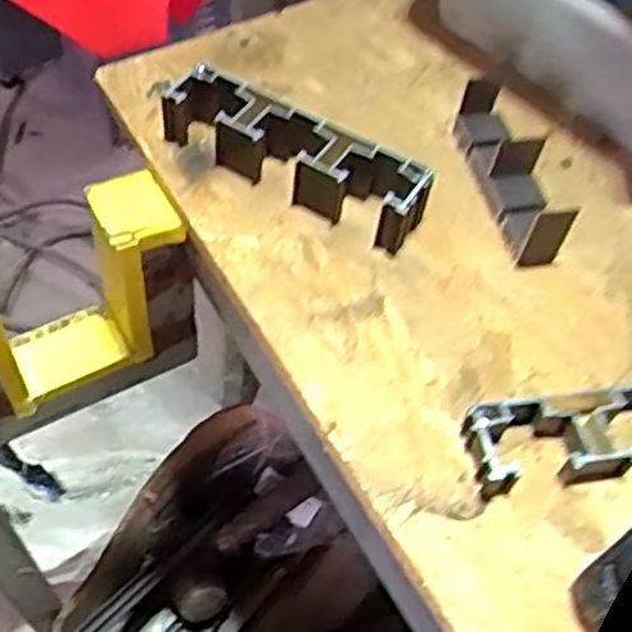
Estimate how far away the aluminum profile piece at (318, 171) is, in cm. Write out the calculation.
Edges: (165, 90), (422, 218)
Actual span: about 13.8 cm
Span in the image = sqrt((422 - 165)^2 + (218 - 90)^2) = 287 px
Focal length: about 800 px
Distance from the camera = focal length * actual span / span in the image = 800 * 13.8 / 287 = 38.5 cm
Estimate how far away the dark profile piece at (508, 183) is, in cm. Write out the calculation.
Edges: (468, 80), (555, 258)
Actual span: about 9.5 cm
Span in the image = sqrt((555 - 468)^2 + (258 - 80)^2) = 198 px
Distance from the camera = focal length * actual span / span in the image = 800 * 9.5 / 198 = 38.4 cm
